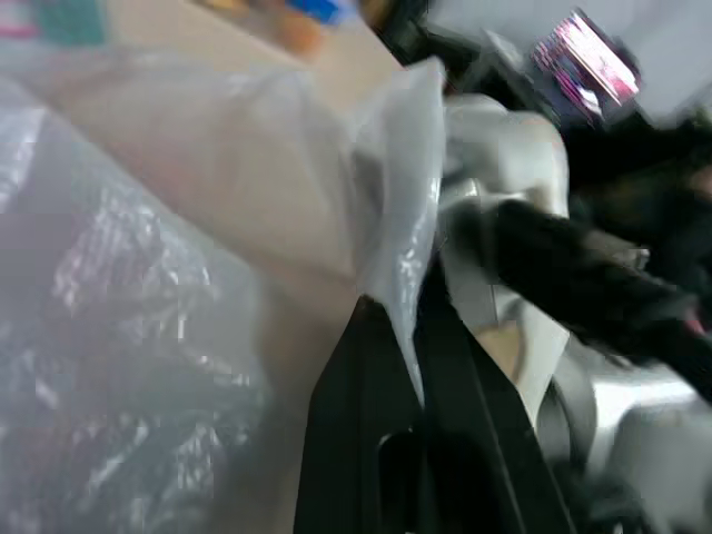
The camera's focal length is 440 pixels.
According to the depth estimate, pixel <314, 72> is 46.3 cm from the camera.
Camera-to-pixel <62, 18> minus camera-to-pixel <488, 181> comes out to 16.7 cm.
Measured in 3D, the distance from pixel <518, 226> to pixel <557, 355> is 4.2 cm.
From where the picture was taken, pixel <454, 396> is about 6.1 cm away.
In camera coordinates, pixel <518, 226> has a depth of 7.9 cm.
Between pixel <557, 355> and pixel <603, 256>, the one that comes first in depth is pixel <603, 256>.
